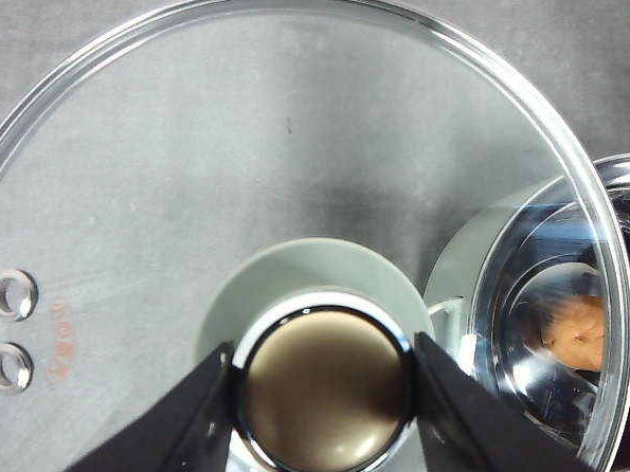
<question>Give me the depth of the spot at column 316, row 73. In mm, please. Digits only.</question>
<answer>456</answer>
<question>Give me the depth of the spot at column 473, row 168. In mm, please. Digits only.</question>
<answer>439</answer>
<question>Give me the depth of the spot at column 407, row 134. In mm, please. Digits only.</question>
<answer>445</answer>
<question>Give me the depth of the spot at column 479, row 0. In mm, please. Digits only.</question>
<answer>466</answer>
